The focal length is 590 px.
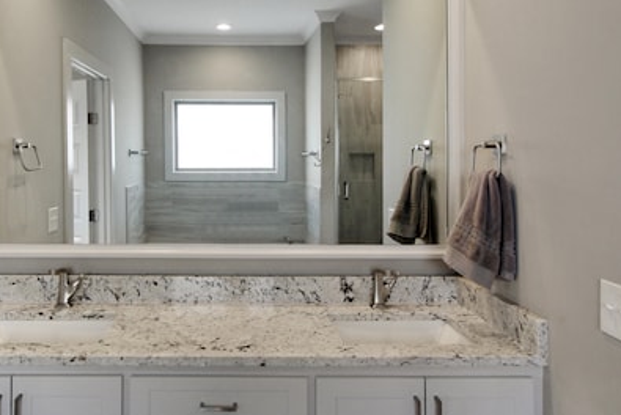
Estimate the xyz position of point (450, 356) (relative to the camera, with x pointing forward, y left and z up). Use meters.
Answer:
(1.61, -0.36, -0.39)

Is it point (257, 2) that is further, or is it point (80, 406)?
point (257, 2)

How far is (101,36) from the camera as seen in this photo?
2.11 metres

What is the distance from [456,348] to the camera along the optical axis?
1687 millimetres

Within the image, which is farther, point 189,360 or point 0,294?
point 0,294

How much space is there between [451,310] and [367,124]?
0.72m

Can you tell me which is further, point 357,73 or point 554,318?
point 357,73

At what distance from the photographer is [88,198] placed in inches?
83.5

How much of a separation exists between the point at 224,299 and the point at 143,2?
1.11m

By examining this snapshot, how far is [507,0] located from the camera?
183cm

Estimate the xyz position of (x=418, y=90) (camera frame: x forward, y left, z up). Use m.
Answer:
(2.21, -0.38, 0.42)

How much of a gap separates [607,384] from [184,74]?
161 cm

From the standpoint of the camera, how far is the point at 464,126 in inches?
86.1

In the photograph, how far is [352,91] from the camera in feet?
7.16

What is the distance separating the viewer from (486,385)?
1.62 meters

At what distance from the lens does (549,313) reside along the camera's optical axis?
5.21 ft

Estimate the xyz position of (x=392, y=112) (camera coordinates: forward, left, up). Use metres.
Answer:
(2.19, -0.29, 0.34)

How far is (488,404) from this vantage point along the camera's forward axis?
162cm

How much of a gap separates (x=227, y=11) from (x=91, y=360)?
131cm

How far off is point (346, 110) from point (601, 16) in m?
0.97

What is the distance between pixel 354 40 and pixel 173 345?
4.12 ft
